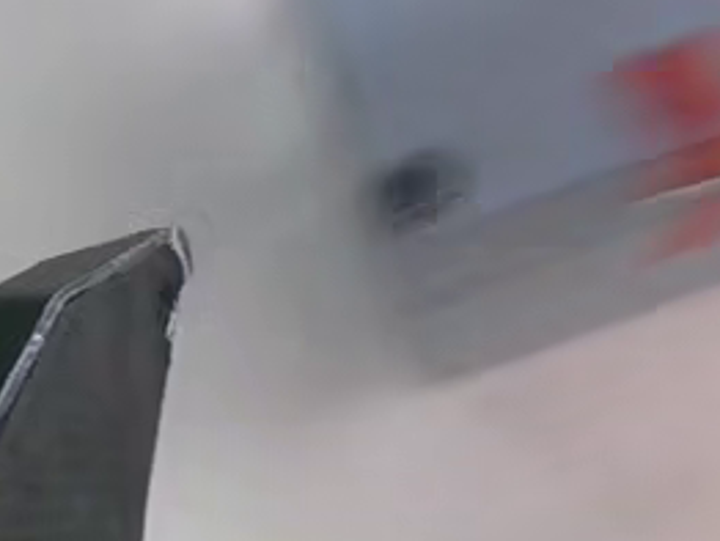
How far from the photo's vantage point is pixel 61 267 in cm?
9.4

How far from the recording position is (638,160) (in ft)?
0.330

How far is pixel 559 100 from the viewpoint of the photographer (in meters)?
0.103

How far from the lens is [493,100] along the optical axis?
0.104m

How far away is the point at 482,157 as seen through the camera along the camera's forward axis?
0.102 m

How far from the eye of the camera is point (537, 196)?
0.101m

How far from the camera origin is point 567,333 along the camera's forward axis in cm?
14.4

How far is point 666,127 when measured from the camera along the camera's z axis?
10.1 centimetres
